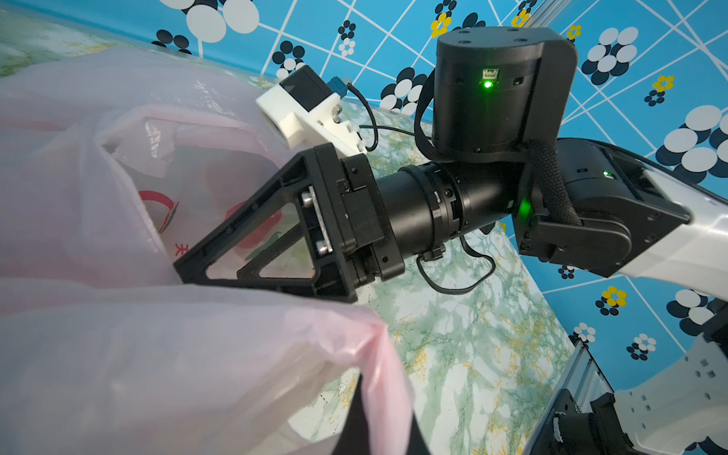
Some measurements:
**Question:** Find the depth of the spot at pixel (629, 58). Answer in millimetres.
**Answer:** It's about 552 millimetres away.

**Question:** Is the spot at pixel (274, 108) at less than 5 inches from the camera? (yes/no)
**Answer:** no

